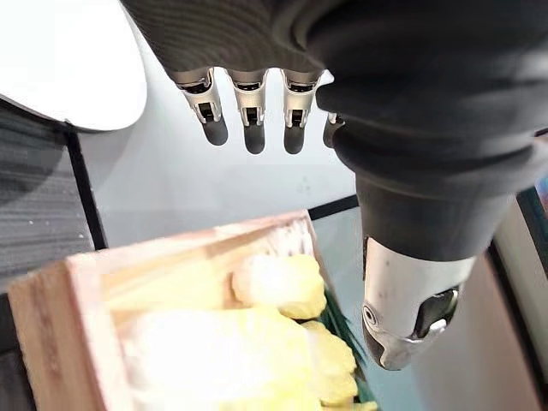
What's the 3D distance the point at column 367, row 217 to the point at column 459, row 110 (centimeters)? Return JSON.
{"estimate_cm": 4.4}
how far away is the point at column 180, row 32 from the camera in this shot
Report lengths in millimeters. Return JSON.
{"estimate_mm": 67}
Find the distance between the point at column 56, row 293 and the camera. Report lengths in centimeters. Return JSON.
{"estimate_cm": 8.7}
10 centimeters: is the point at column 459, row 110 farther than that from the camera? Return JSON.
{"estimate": false}
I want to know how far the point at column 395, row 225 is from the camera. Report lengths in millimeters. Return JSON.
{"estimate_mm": 79}
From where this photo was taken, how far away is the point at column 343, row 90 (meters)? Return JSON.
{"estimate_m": 0.060}
